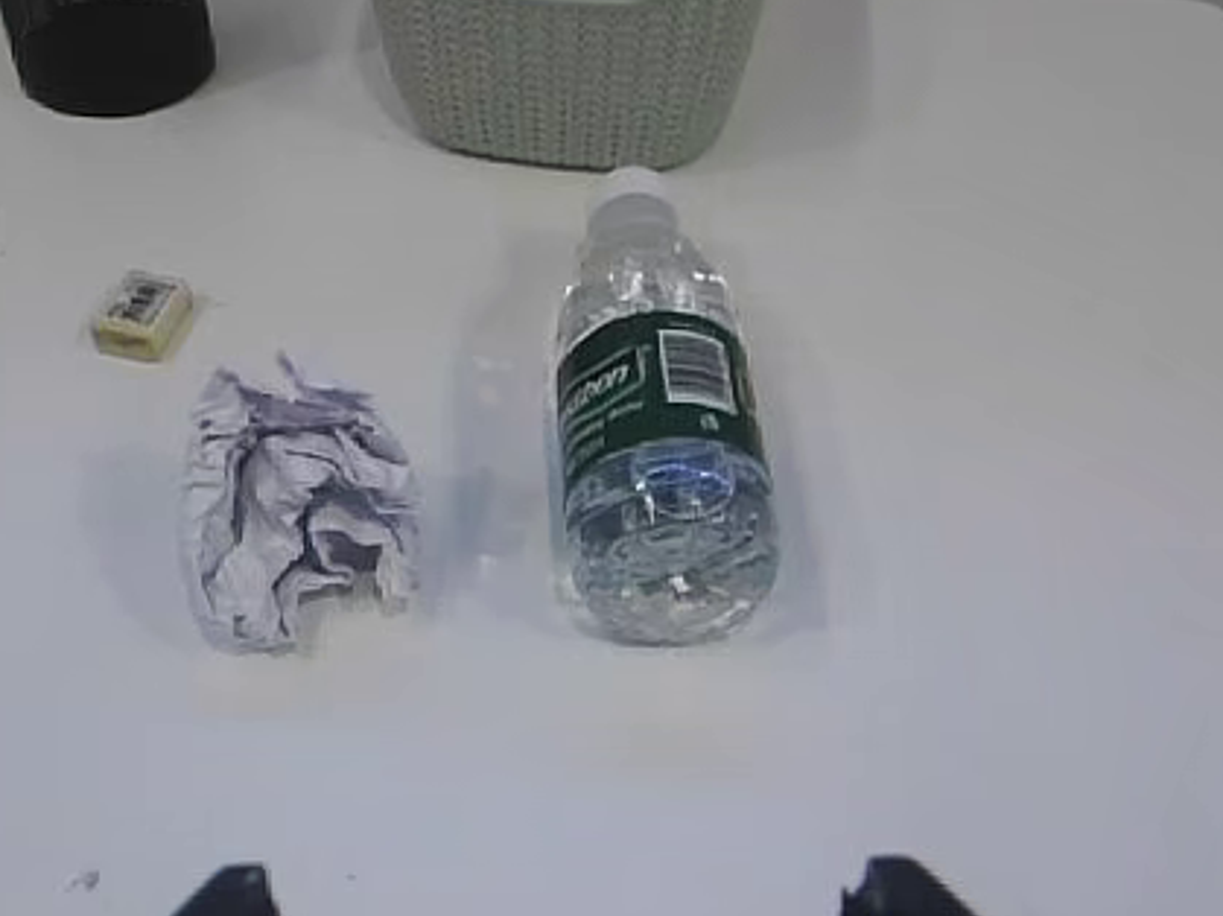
### The bottle @ column 672, row 544 less wide than 3 inches? Write 1 for yes and 0 for no.
1

### For my depth test, please say which of the basket and the bottle @ column 672, row 544 is the farther object.
My answer is the basket.

### Give me the range from the camera to the pen holder @ column 109, row 33. Measure in inches.
The depth is 21.7 inches.

